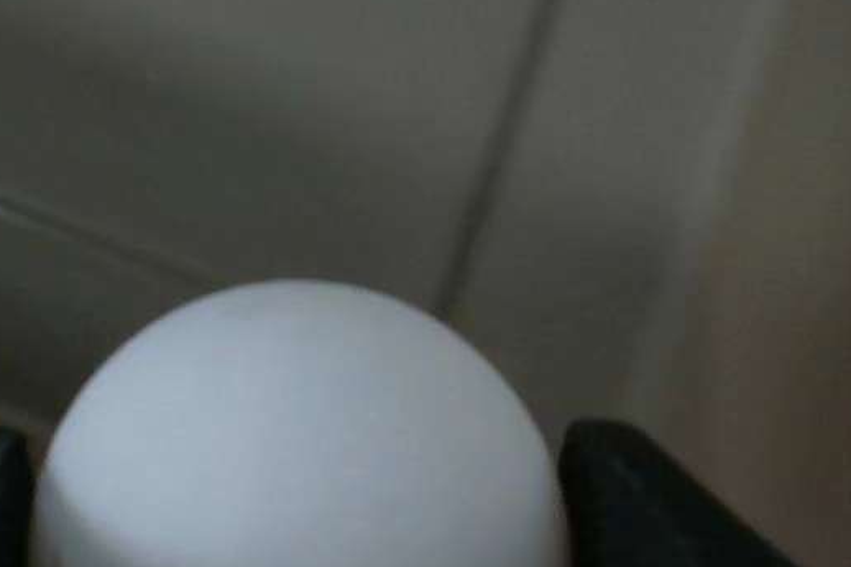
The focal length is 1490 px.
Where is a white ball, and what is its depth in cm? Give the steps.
Pixel: (296, 539)
Edges: (38, 497), (559, 497)
Span in pixels = 559 - 38 = 521 px
Actual span ≈ 3.6 cm
Depth = focal length × actual span / span in pixels = 1490 × 3.6 / 521 = 10.3 cm
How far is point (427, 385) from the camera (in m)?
0.102
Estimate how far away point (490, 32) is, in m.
0.241
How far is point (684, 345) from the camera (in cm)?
22.8
